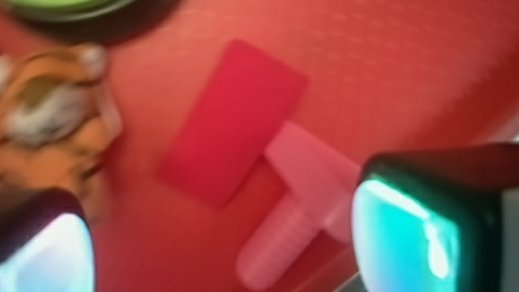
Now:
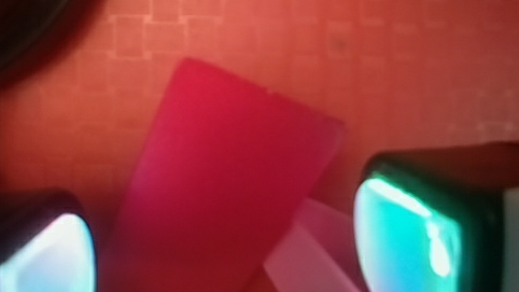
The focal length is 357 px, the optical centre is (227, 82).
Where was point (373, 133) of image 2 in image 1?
[329, 98]
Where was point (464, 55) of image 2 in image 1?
[390, 61]
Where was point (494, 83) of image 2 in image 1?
[406, 80]
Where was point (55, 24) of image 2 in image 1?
[161, 11]
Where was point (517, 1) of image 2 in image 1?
[429, 34]
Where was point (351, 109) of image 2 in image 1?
[319, 82]
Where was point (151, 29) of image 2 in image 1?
[211, 21]
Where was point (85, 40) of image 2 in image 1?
[173, 22]
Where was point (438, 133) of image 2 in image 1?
[368, 104]
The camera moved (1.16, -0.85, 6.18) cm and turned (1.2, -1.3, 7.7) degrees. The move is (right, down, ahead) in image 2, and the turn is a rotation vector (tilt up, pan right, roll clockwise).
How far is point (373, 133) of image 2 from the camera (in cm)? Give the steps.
Match in image 1: (329, 98)
Lens distortion: small
Without the rotation = (329, 98) rotated by (-1.2, 1.3, -7.7) degrees = (340, 91)
Parallax in y = 91 − 133 = -42 px
Pixels from centre = 91 − 82 = 9 px
Depth = (focal length × move down − pixels from centre × move ahead) / parallax = (357 × (-0.85) − 9 × 6.18) / (-42) = (-303.45 − 55.62) / (-42) = -359.07 / (-42) = 8.5 cm
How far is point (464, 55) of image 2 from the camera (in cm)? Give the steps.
Match in image 1: (390, 61)
Lens distortion: too large to triangulate
Estimated depth ≈ 8.6 cm
